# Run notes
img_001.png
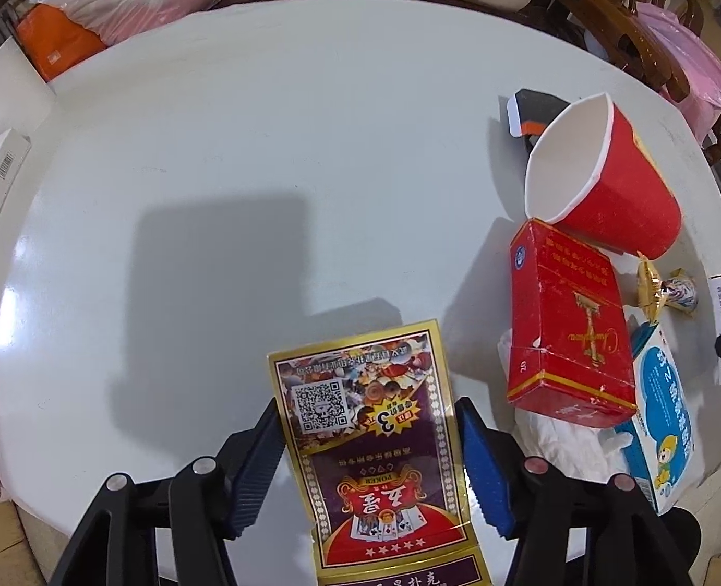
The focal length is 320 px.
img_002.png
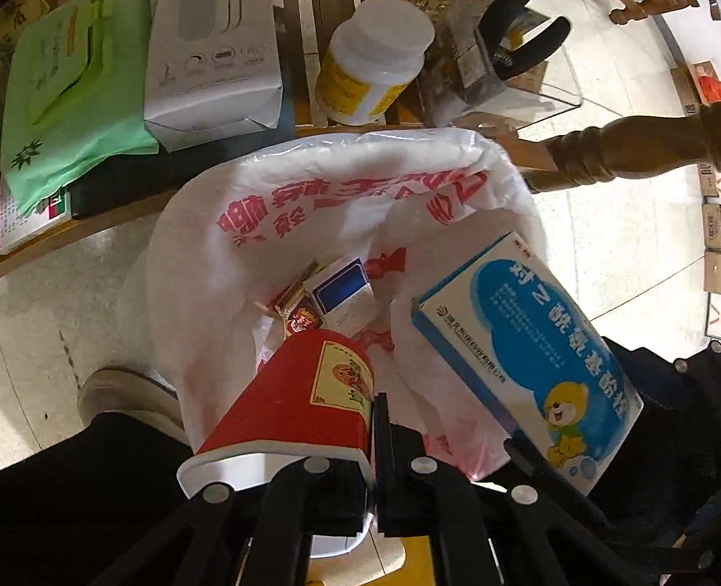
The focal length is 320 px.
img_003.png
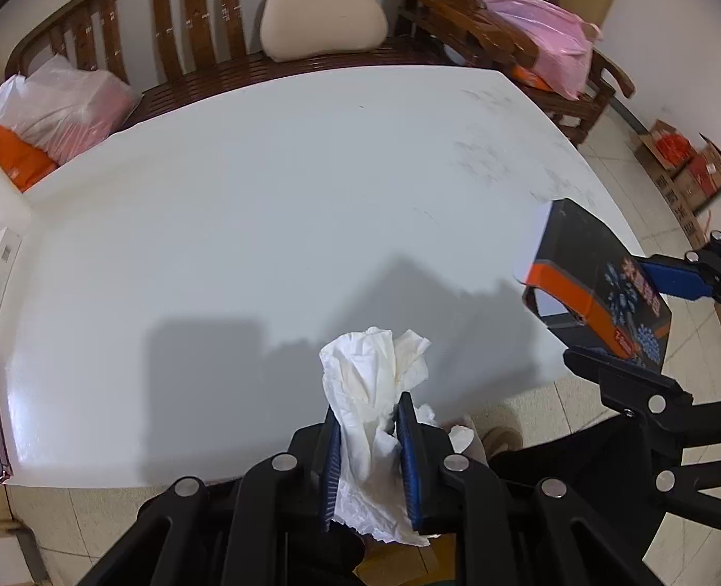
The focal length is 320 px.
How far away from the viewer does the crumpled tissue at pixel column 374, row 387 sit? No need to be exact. 11 cm.
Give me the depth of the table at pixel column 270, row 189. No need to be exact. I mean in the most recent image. 29 cm.
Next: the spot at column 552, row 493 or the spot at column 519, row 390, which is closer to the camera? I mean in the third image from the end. The spot at column 552, row 493.
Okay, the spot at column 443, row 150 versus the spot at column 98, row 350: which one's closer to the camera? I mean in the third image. The spot at column 98, row 350.
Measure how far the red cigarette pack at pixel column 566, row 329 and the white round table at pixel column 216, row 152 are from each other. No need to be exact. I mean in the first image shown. 19 cm.
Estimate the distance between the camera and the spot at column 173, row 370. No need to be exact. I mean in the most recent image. 21 cm.
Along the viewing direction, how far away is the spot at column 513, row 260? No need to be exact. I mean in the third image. 26 cm.
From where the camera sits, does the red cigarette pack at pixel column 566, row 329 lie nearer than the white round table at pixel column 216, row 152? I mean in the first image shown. Yep.
